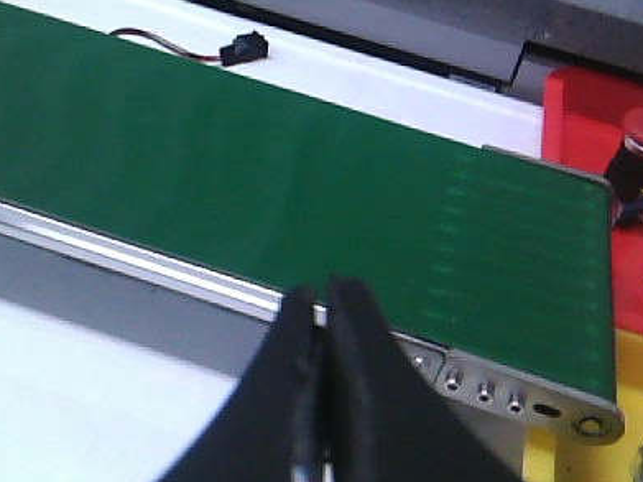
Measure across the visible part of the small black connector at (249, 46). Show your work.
True size ≈ 3.7 cm
Opposite edges: (221, 54), (267, 42)
Size in the image = √((267 − 221)² + (54 − 42)²) = 48 px
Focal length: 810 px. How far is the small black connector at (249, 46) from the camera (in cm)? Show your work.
Depth = focal length × true size ÷ size in the image = 810 × 3.7 ÷ 48 = 62.4 cm
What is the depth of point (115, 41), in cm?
49.5
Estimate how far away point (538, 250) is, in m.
0.416
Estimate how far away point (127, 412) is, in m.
0.386
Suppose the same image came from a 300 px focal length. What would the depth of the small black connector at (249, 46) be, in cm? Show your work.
Depth = focal length × true size ÷ size in the image = 300 × 3.7 ÷ 48 = 23.1 cm
